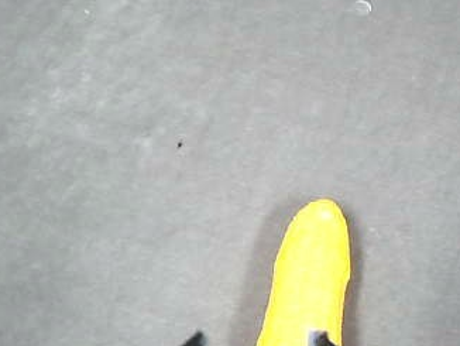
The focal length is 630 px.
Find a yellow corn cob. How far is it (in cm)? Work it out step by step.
Location: (312, 269)
Endpoints: (267, 308), (340, 324)
Apparent size = √((340 − 267)² + (324 − 308)²) = 75 px
True size ≈ 3.9 cm
Distance from the camera = focal length × true size ÷ apparent size = 630 × 3.9 ÷ 75 = 32.8 cm
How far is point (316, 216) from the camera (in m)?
0.36
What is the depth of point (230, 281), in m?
0.38
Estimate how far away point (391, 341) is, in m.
0.36
